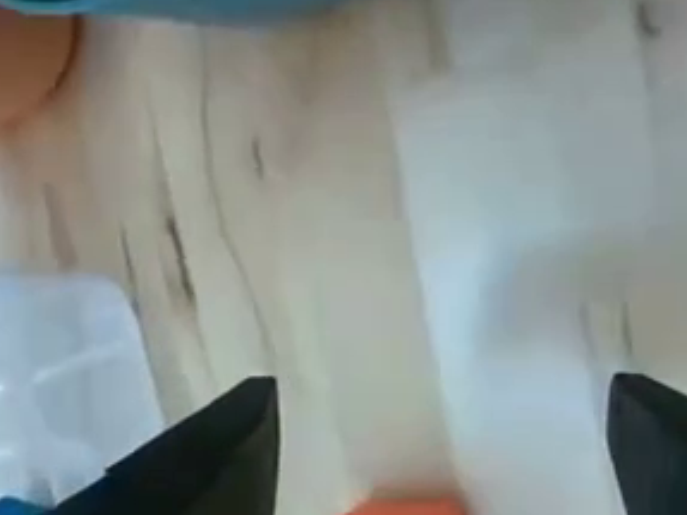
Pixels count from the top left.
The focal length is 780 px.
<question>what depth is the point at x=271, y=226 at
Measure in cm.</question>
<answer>I'd estimate 24.3 centimeters.</answer>
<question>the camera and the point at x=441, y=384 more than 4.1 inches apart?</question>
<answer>yes</answer>
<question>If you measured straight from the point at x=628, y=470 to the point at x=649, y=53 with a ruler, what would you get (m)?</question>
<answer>Around 0.133 meters, point to point.</answer>
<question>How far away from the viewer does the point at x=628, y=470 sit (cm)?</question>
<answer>That's 9.8 centimeters.</answer>
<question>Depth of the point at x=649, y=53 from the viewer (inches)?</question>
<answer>It's about 7.7 inches away.</answer>
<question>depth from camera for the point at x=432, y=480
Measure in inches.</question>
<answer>Roughly 9.0 inches.</answer>
